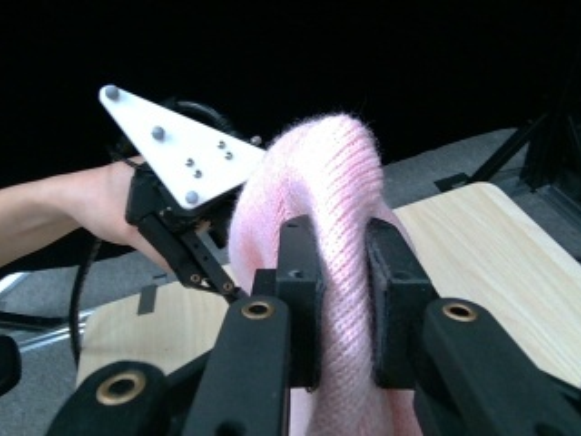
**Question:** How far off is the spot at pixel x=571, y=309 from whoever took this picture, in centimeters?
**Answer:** 40.7 cm

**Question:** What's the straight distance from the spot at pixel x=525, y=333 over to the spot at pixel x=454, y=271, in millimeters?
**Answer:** 100 mm

